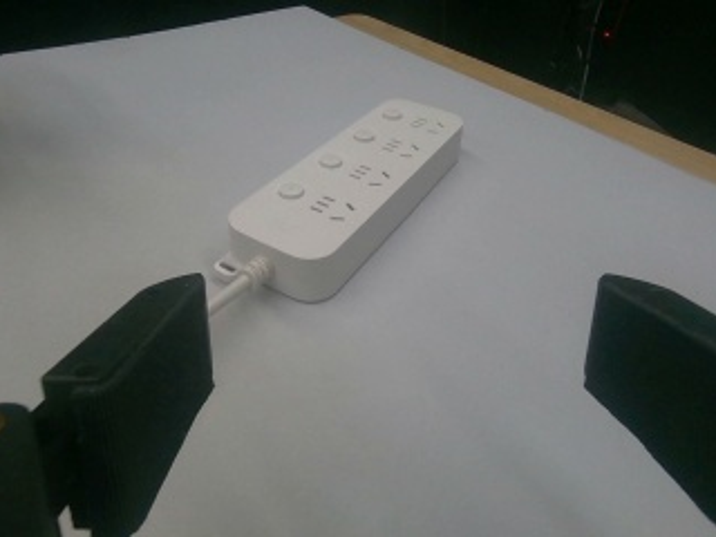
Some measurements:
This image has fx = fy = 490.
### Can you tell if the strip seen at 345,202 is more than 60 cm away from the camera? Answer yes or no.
no

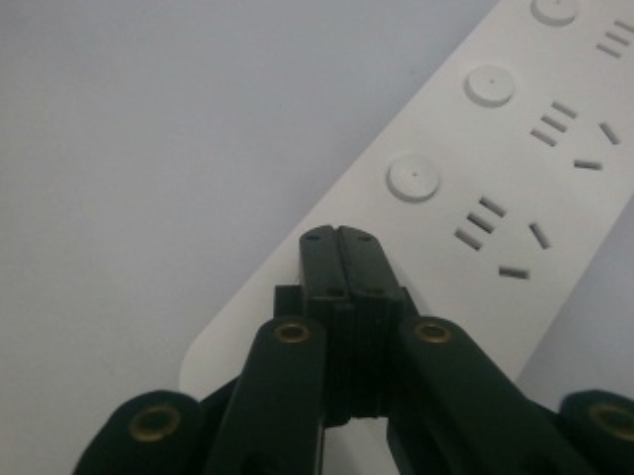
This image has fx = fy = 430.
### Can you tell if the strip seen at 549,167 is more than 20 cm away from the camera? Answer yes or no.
no

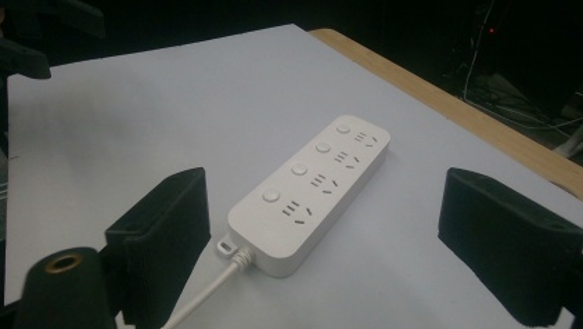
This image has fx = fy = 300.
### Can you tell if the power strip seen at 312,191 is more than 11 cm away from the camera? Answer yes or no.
yes

